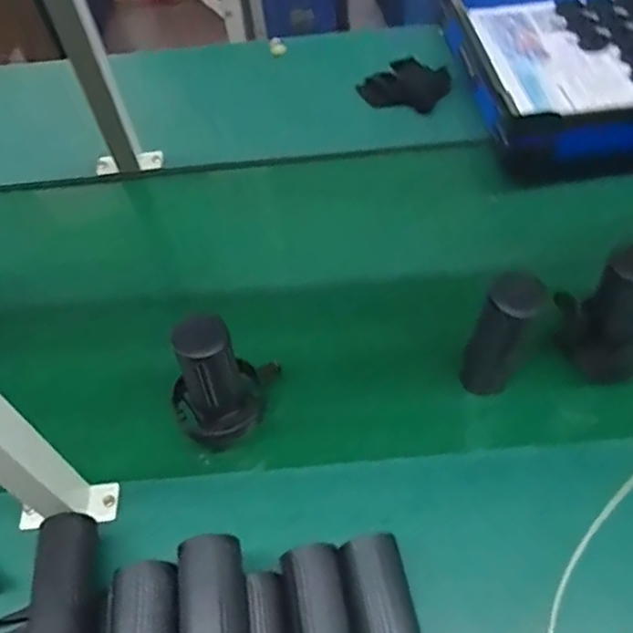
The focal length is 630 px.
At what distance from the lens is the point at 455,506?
2.078ft

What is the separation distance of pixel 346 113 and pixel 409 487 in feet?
3.296

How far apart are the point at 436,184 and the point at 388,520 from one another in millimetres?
569

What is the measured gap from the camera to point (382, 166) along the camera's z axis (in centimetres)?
101.6

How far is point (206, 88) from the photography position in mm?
1360

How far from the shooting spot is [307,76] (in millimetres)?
1383

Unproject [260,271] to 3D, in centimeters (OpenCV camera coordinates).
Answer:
(-9.7, -7.8, 108.3)

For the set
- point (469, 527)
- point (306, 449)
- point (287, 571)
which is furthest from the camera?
point (306, 449)

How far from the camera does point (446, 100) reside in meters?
1.054

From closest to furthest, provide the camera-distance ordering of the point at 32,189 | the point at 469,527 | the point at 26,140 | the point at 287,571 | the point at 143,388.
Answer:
the point at 287,571
the point at 469,527
the point at 143,388
the point at 32,189
the point at 26,140

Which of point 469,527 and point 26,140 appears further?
point 26,140

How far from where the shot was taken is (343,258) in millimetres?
1070

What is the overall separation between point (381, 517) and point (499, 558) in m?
0.118

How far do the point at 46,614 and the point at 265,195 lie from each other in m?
0.686

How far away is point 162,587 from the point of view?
520 millimetres

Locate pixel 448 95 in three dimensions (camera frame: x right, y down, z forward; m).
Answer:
(0.222, -0.373, 1.059)

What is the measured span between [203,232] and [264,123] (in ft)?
1.586

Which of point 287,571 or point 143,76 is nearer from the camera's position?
point 287,571

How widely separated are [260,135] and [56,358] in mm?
792

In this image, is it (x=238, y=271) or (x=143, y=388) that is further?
(x=238, y=271)

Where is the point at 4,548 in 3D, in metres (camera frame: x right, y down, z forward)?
(-0.318, 0.236, 0.638)

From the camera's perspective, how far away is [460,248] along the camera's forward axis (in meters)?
1.007

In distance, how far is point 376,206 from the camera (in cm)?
103.6
